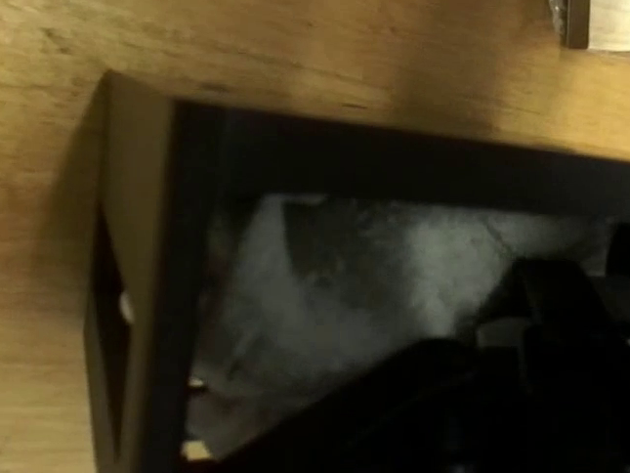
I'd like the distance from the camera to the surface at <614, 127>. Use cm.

about 27.0 cm

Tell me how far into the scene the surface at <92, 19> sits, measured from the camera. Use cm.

about 20.6 cm

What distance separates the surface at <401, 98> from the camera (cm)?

about 23.9 cm

